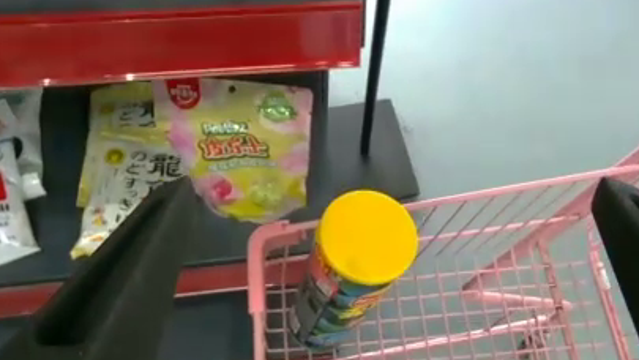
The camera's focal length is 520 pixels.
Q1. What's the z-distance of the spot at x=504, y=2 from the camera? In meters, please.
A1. It's roughly 1.619 m from the lens.

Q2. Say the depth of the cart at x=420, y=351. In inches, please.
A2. Somewhere near 40.7 in.

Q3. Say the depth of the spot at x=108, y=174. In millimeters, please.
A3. Estimated at 675 mm.

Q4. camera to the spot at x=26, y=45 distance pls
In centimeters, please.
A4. The spot at x=26, y=45 sits about 28.5 cm away.

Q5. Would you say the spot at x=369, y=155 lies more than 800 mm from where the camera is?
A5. Yes

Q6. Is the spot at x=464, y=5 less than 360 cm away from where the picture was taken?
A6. Yes

